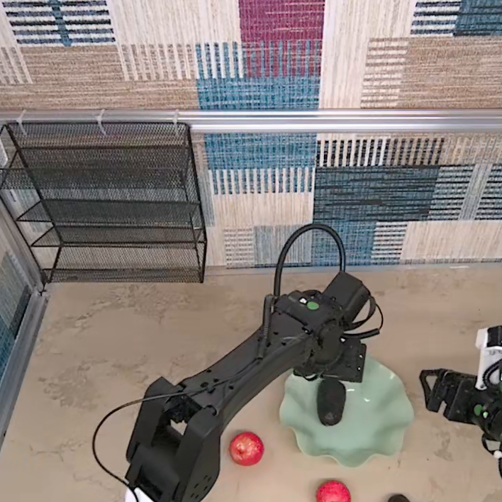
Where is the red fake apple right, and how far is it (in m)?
(334, 498), 0.847 m
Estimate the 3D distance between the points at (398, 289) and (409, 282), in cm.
3.5
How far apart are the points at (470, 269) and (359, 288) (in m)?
0.595
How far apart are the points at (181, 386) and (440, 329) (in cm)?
70.6
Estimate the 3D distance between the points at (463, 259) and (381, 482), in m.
0.614
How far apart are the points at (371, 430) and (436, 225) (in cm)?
50.1
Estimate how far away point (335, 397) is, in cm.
97.9
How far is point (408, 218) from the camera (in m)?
1.176
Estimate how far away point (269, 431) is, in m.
0.984
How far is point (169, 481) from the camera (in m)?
0.575
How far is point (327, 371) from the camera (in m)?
0.823
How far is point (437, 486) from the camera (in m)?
0.908
